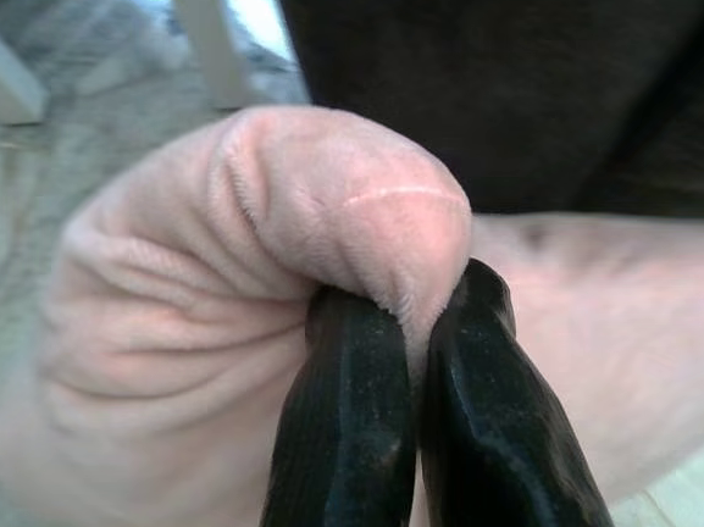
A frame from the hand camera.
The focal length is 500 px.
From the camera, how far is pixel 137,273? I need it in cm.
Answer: That's 10.4 centimetres.
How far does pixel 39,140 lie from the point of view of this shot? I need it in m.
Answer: The camera is 0.710 metres from pixel 39,140.
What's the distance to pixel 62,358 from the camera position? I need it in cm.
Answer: 11.1 centimetres or so.
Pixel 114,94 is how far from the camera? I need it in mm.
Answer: Its depth is about 733 millimetres.
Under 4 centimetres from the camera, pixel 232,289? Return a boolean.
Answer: False
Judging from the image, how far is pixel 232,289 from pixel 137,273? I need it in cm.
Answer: That's roughly 2.2 centimetres.
